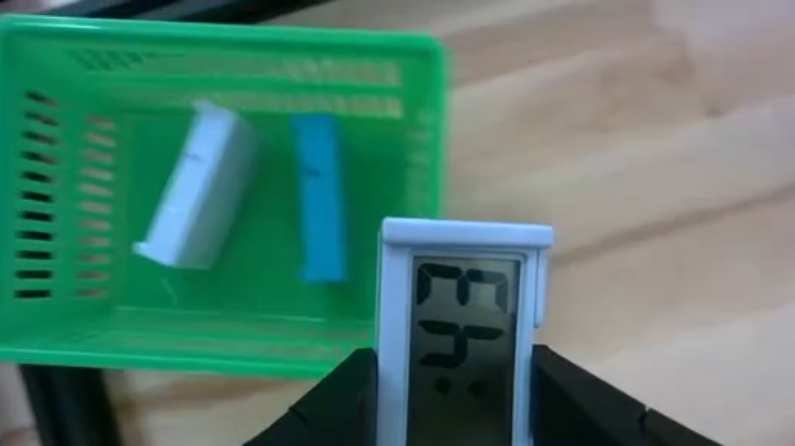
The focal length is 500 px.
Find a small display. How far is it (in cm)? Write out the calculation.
Pixel: (464, 297)
Edge pixels: (408, 369), (512, 375)
Apparent size = √((512 - 408)² + (375 - 369)²) = 104 px
True size ≈ 2.0 cm
Distance = focal length × true size / apparent size = 500 × 2.0 / 104 = 9.6 cm
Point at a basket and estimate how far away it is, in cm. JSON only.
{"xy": [90, 83], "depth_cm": 18.9}
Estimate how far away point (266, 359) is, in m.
0.162
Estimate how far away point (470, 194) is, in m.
0.212
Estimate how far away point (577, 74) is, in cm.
21.1
